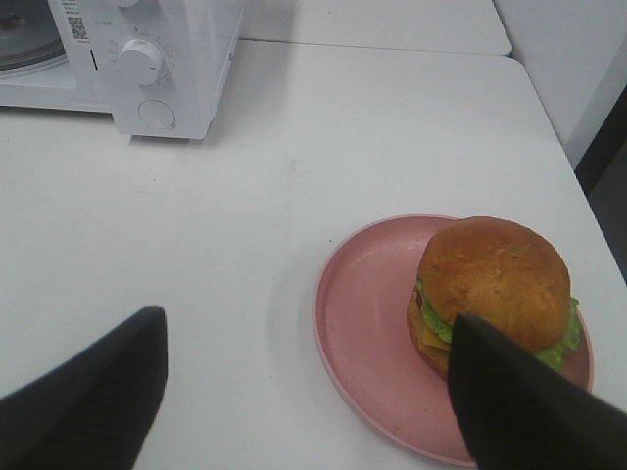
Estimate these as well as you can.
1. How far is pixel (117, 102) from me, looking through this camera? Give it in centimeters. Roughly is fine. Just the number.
48
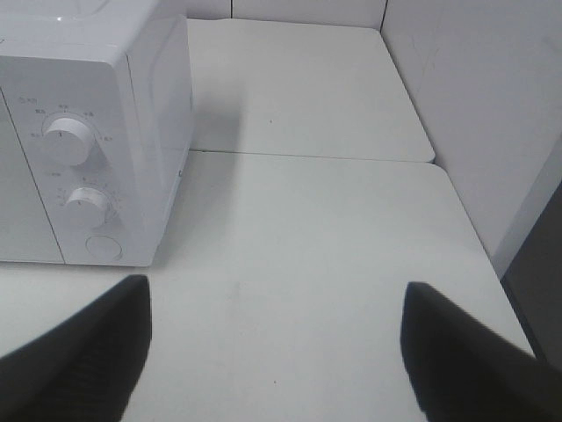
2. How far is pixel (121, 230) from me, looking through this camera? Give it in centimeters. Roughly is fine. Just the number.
44
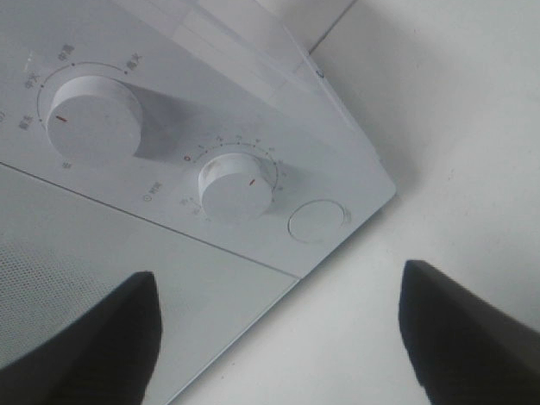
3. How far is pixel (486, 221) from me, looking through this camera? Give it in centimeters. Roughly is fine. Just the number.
23
